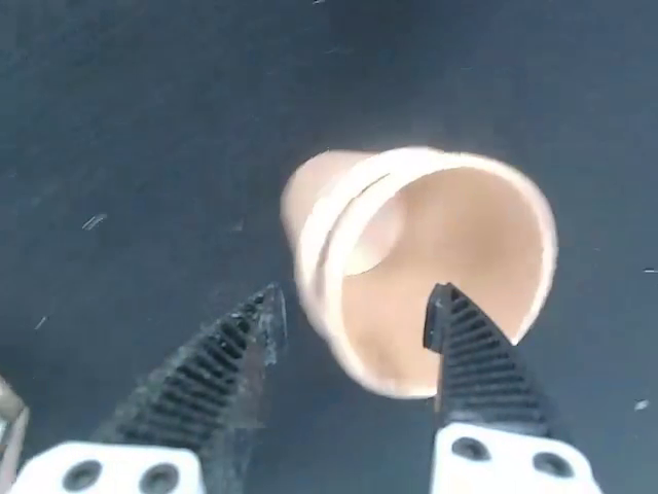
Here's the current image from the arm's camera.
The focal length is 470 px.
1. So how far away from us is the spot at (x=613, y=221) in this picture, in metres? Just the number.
0.301
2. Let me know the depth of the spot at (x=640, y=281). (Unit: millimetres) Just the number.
324
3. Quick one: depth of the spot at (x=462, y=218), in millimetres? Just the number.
184
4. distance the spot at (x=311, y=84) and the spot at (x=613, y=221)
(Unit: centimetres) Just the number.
21.7
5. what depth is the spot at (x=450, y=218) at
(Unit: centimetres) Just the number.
19.0
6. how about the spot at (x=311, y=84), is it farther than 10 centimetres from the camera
Yes
